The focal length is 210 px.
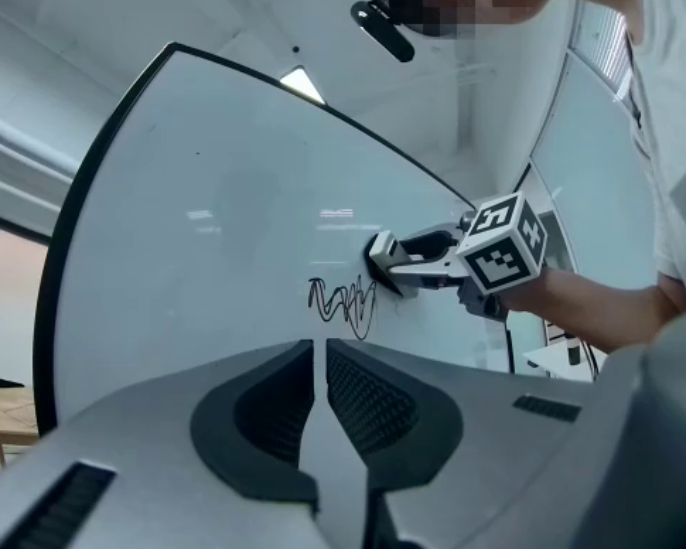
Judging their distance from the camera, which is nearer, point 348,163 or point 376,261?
point 376,261

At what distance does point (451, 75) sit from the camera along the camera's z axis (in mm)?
1521

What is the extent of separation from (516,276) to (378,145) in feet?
1.41

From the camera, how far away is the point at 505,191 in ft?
7.41

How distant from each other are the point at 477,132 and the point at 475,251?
339.4 cm

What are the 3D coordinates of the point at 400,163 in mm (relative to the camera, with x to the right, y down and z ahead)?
(160, -289, 512)

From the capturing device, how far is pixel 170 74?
16.2 cm

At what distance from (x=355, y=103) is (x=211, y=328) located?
2481 millimetres

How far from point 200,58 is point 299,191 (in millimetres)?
299

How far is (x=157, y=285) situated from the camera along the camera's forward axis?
0.494 feet

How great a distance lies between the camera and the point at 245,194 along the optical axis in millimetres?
223

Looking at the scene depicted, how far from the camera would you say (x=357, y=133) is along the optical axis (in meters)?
0.42

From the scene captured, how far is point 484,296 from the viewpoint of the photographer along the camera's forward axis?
0.800 feet

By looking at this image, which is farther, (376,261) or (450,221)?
(450,221)

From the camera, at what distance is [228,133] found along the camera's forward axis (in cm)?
21.7

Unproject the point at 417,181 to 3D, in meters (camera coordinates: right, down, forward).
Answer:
(0.215, -0.253, 0.550)

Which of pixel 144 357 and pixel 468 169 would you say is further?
pixel 468 169

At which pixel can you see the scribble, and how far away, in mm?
[343,302], 284 mm
